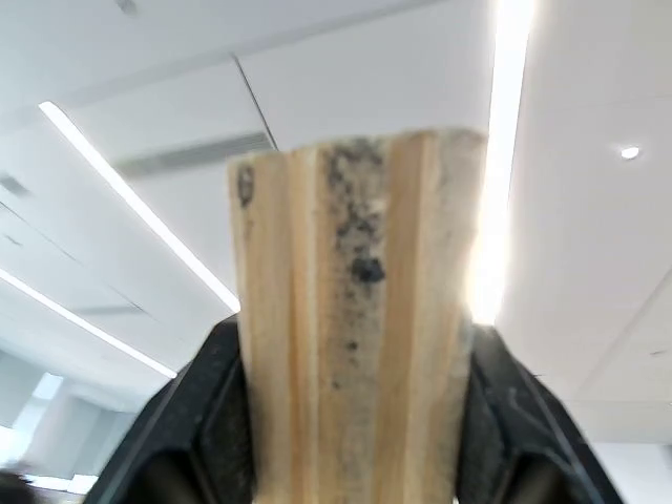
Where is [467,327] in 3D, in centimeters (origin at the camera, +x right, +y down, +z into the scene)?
(2.3, 1.0, 6.2)

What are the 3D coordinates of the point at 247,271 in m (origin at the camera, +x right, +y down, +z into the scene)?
(-0.020, -0.001, 0.063)

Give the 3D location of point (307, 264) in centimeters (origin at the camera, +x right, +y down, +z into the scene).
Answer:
(-0.7, -0.2, 6.0)

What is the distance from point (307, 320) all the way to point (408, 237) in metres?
0.025

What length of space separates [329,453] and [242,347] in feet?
0.093

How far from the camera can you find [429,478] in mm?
65

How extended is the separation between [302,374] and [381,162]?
0.141ft

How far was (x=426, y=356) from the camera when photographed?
0.061 m

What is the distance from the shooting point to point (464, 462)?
6.3cm

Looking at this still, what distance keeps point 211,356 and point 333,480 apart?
1.42 inches

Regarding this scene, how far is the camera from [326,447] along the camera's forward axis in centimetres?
6.5

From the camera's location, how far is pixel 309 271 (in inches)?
2.37

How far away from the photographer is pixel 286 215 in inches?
2.37

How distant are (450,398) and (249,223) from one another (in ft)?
0.171

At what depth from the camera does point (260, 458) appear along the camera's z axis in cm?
6.7

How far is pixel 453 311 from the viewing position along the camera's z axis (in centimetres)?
6.0

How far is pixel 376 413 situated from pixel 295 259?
0.035 meters

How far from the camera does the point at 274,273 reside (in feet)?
0.204
